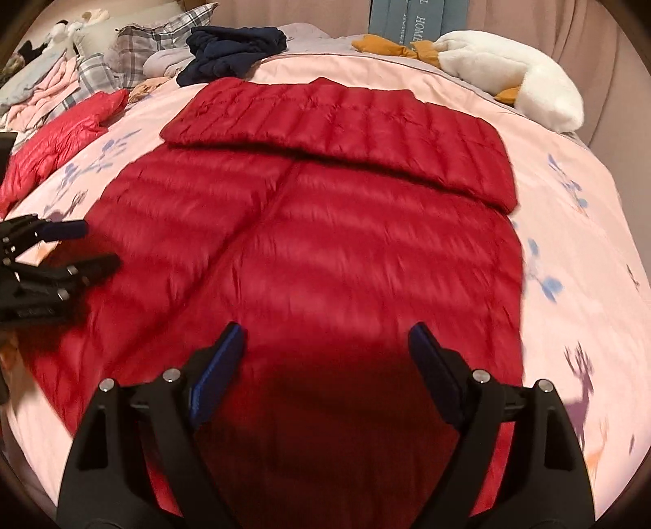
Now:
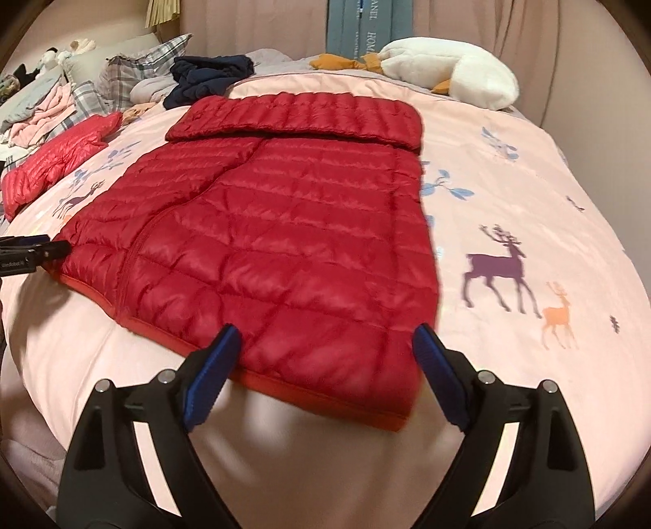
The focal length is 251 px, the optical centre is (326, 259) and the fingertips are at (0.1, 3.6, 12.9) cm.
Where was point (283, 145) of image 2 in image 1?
[327, 184]
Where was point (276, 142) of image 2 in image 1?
[315, 174]
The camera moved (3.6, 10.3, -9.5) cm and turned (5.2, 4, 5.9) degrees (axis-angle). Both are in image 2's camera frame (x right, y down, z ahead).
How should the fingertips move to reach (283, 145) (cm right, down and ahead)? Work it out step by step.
In image 1: (327, 184)
Lens distortion: too large to triangulate
Depth by eye ≈ 28.4 cm
Right of the camera ≈ -5.2 cm
Down from the camera ≈ -14.0 cm
Offset = (right, down, depth) − fingertips = (-5.2, -14.0, 28.4) − (0.1, 3.6, 12.9) = (-5.3, -17.6, 15.5) cm
Would the fingertips close on that exact spot? no
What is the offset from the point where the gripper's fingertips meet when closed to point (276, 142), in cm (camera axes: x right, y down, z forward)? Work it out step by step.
In image 1: (315, 174)
Lens distortion: too large to triangulate
Depth by eye ≈ 29.1 cm
Right of the camera ≈ -6.3 cm
Down from the camera ≈ -14.9 cm
Offset = (right, down, depth) − fingertips = (-6.3, -14.9, 29.1) − (0.1, 3.6, 12.9) = (-6.4, -18.5, 16.2) cm
Would the fingertips close on that exact spot? no
